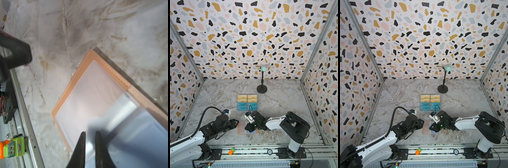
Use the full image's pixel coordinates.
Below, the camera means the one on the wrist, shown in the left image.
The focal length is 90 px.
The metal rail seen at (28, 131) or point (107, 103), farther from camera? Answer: The metal rail seen at (28, 131)
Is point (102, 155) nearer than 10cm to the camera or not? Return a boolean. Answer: True
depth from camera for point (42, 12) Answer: Around 20.3cm
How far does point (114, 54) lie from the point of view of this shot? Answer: Around 9.5cm
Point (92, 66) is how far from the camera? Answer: Around 10.8cm
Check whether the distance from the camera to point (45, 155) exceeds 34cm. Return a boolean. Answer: False
